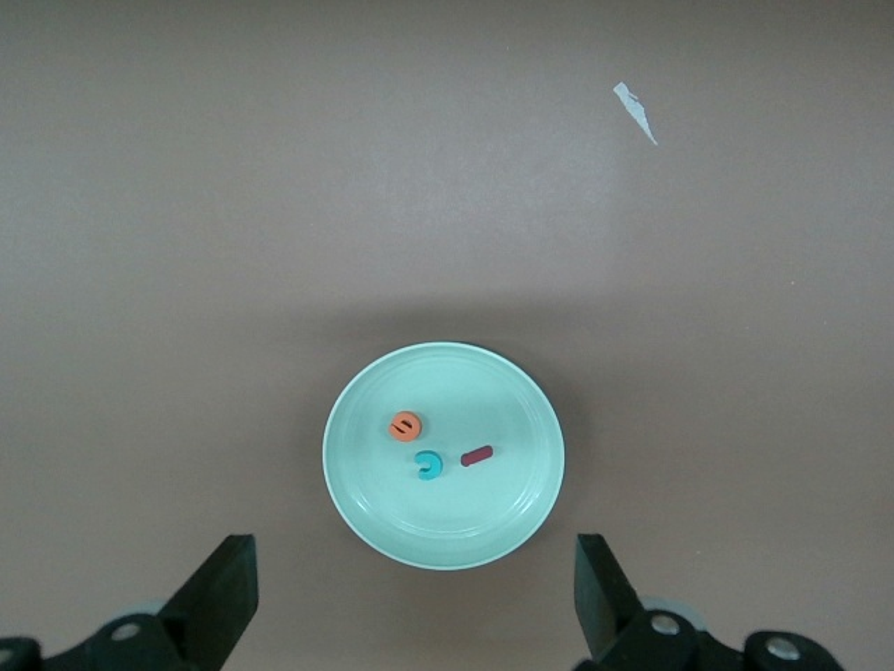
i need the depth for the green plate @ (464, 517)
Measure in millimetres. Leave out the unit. 470
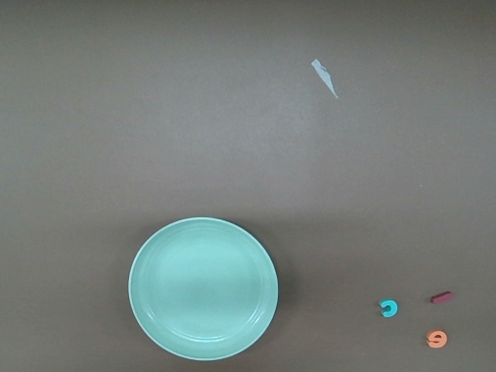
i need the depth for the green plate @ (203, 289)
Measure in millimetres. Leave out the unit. 520
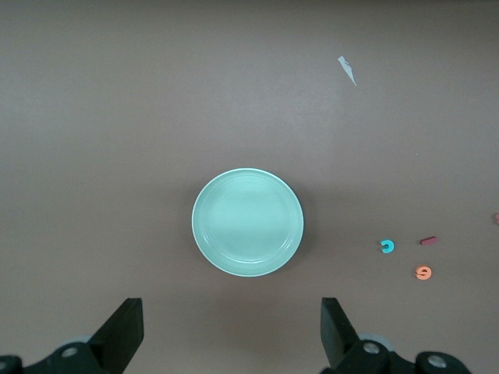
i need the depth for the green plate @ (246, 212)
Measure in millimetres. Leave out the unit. 549
